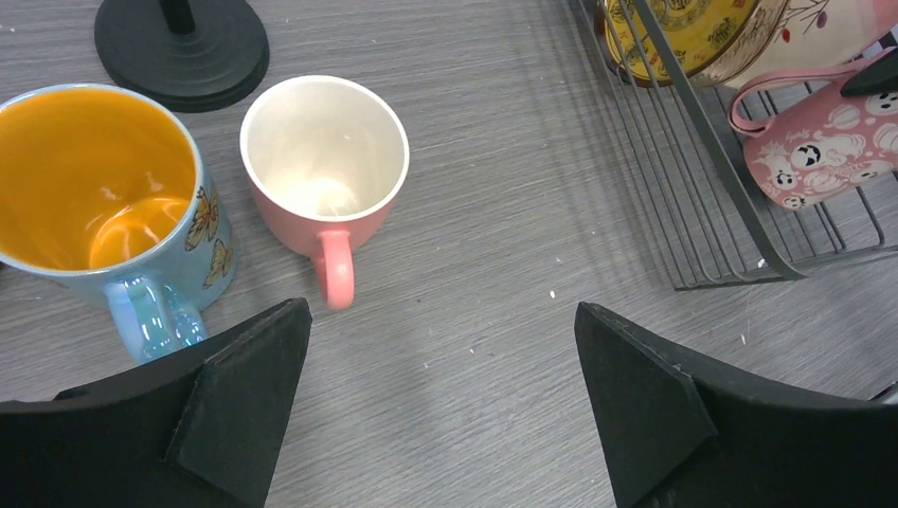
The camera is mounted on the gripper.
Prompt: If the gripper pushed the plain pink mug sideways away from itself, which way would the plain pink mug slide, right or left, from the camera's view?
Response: Left

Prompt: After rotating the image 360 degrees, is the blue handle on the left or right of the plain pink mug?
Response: Left

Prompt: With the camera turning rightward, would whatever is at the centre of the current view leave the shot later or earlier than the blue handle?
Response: Later

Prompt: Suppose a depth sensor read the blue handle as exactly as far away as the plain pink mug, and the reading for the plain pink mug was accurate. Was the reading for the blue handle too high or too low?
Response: Too high

